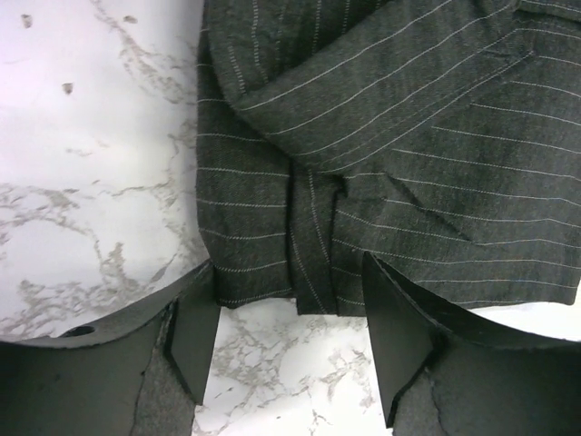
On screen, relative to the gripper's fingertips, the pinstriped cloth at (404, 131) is higher.
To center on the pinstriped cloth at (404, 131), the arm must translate right.
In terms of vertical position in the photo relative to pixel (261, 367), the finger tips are further up.
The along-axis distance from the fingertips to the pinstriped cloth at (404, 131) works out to 2.9 cm.
